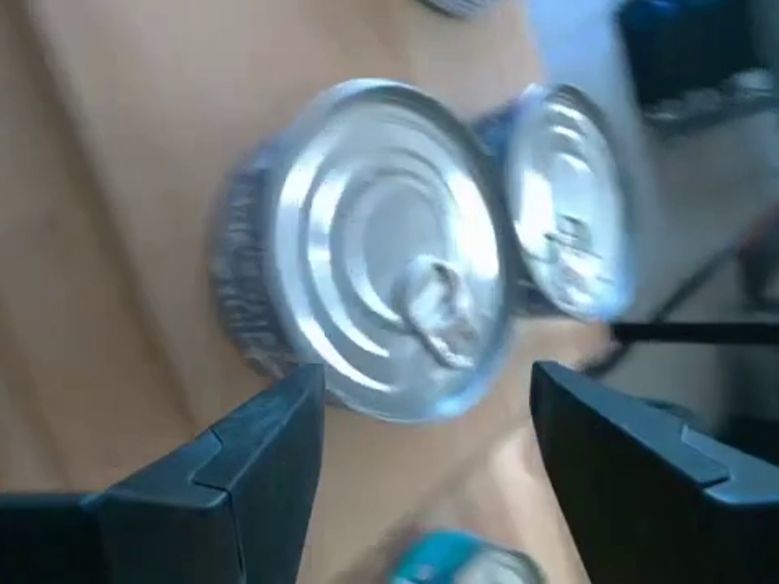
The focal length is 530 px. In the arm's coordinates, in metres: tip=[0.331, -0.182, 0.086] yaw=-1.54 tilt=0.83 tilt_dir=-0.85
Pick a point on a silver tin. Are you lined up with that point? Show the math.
Silver tin: at (364, 270)
Where the gripper would land if it went straight down: (374, 379)
Offset right in the picture ~ -0.003 m
Offset up in the picture ~ 0.026 m
Picture right, in the arm's axes = (cos(yaw), sin(yaw)) = (cos(-1.54), sin(-1.54)) = (0.031, -1.000)
Picture up, in the arm's axes = (-sin(yaw), cos(yaw)) = (1.000, 0.031)
Move = offset right * picture right + offset up * picture up = -0.003 * (0.031, -1.000) + 0.026 * (1.000, 0.031) = (0.026, 0.004) m
Target = tip + move = (0.331, -0.182) + (0.026, 0.004) = (0.357, -0.178) m
Distance to move = sqrt(0.026**2 + 0.004**2) = 0.026 m
Lined up (within 0.02 m)? 0.026 >= 0.02, so no
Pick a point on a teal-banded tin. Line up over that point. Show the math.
Teal-banded tin: at (450, 558)
Where the gripper would land if it went straight down: (374, 379)
Offset right in the picture ~ 0.079 m
Offset up in the picture ~ -0.072 m
Picture right, in the arm's axes = (cos(yaw), sin(yaw)) = (cos(-1.54), sin(-1.54)) = (0.031, -1.000)
Picture up, in the arm's axes = (-sin(yaw), cos(yaw)) = (1.000, 0.031)
Move = offset right * picture right + offset up * picture up = 0.079 * (0.031, -1.000) + (-0.072) * (1.000, 0.031) = (-0.070, -0.081) m
Target = tip + move = (0.331, -0.182) + (-0.070, -0.081) = (0.261, -0.263) m
Distance to move = sqrt((-0.070)**2 + (-0.081)**2) = 0.107 m
Already lined up (within 0.02 m)? 0.107 >= 0.02, so no
